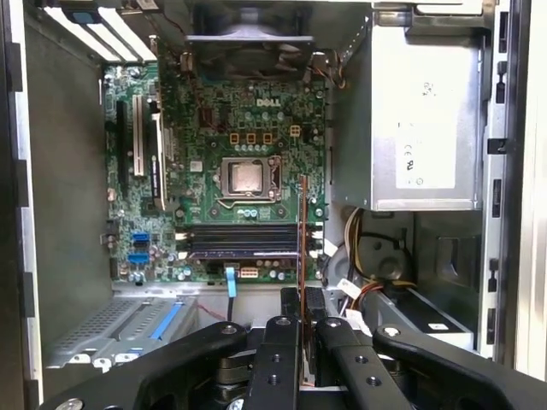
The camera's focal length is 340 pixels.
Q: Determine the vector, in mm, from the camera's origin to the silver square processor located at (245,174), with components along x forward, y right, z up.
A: (377, -32, 38)
